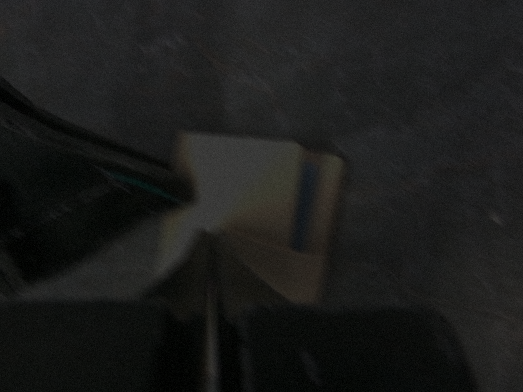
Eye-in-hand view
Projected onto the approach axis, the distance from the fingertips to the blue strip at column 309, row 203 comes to 8 millimeters.
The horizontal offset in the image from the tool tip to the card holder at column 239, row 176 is 11 millimeters to the right.
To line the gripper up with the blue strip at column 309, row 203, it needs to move 39 millimeters to the right.
